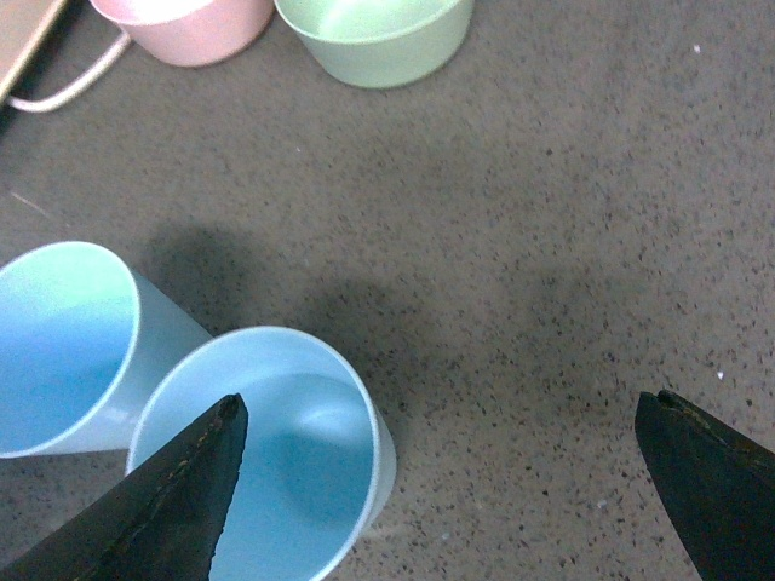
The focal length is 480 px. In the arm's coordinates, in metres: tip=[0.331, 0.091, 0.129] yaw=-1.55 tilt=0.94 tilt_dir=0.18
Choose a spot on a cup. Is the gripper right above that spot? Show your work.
Cup: at (92, 335)
Where the gripper would land: (461, 454)
Gap right in the image ≈ -0.162 m
Gap up in the image ≈ 0.047 m
Image right, in the arm's axes = (cos(yaw), sin(yaw)) = (cos(-1.55), sin(-1.55)) = (0.021, -1.000)
Image up, in the arm's axes = (-sin(yaw), cos(yaw)) = (1.000, 0.021)
Move = gap right × image right + gap up × image up = -0.162 × (0.021, -1.000) + 0.047 × (1.000, 0.021) = (0.044, 0.163) m
Goal = tip + move = (0.331, 0.091) + (0.044, 0.163) = (0.375, 0.254) m
Length of the move = √(0.044² + 0.163²) = 0.169 m
Lined up (within 0.02 m)? 0.169 ≥ 0.02, so no
